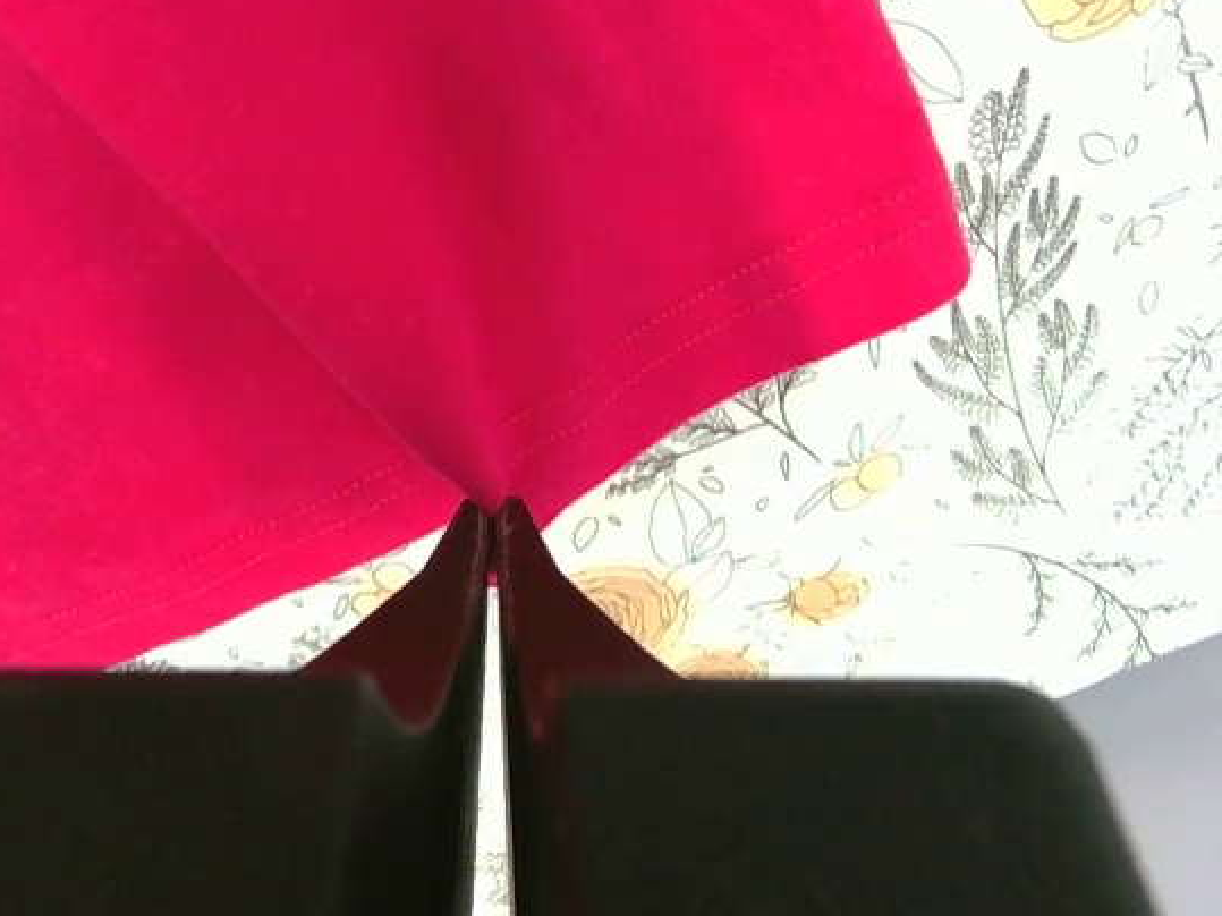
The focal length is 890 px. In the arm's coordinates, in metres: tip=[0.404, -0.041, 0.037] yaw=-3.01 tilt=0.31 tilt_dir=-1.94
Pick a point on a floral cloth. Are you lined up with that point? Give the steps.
Floral cloth: pixel (978, 495)
Going straight down, the gripper lands at: (477, 442)
Error right in the image ~ 0.114 m
Error up in the image ~ -0.035 m
Image right, in the arm's axes = (cos(yaw), sin(yaw)) = (cos(-3.01), sin(-3.01)) = (-0.991, -0.131)
Image up, in the arm's axes = (-sin(yaw), cos(yaw)) = (0.131, -0.991)
Move = error right * image right + error up * image up = 0.114 * (-0.991, -0.131) + (-0.035) * (0.131, -0.991) = (-0.118, 0.020) m
Goal = tip + move = (0.404, -0.041) + (-0.118, 0.020) = (0.286, -0.021) m
Length of the move = sqrt((-0.118)**2 + 0.020**2) = 0.120 m
Lined up (within 0.02 m)? 0.120 >= 0.02, so no
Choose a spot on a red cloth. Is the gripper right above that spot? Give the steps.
Red cloth: pixel (257, 191)
Going straight down, the gripper lands at: (477, 442)
Error right in the image ~ -0.032 m
Error up in the image ~ 0.048 m
Image right, in the arm's axes = (cos(yaw), sin(yaw)) = (cos(-3.01), sin(-3.01)) = (-0.991, -0.131)
Image up, in the arm's axes = (-sin(yaw), cos(yaw)) = (0.131, -0.991)
Move = error right * image right + error up * image up = -0.032 * (-0.991, -0.131) + 0.048 * (0.131, -0.991) = (0.038, -0.043) m
Goal = tip + move = (0.404, -0.041) + (0.038, -0.043) = (0.442, -0.084) m
Length of the move = sqrt(0.038**2 + (-0.043)**2) = 0.057 m
Lined up (within 0.02 m)? 0.057 >= 0.02, so no
